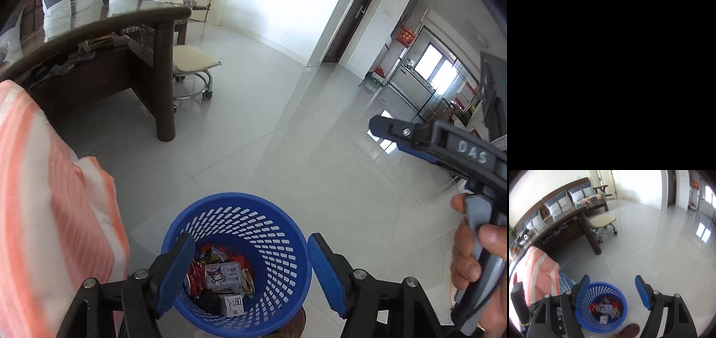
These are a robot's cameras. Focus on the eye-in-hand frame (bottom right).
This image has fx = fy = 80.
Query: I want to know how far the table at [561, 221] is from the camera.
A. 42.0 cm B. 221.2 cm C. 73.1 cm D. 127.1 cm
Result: A. 42.0 cm
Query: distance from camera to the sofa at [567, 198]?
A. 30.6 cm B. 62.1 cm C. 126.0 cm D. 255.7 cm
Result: C. 126.0 cm
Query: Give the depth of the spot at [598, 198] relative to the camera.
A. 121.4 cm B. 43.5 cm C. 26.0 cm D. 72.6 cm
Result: A. 121.4 cm
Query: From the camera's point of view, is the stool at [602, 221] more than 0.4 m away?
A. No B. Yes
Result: B. Yes
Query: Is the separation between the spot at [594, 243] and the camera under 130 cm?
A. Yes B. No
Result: A. Yes
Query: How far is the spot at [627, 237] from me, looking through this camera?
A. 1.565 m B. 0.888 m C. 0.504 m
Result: B. 0.888 m
